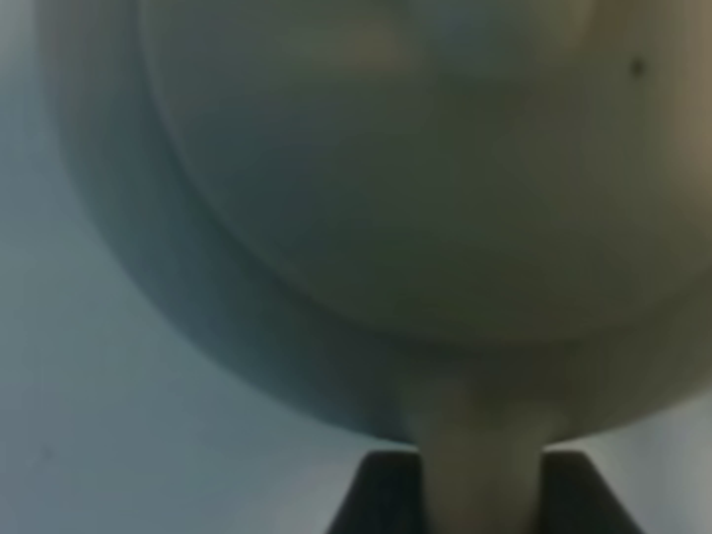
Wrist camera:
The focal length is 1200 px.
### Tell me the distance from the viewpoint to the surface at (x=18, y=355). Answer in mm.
188

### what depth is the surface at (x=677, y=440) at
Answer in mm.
184

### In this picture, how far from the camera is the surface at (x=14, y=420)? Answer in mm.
189

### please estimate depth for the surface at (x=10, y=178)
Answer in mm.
184

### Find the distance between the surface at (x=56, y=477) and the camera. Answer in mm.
190

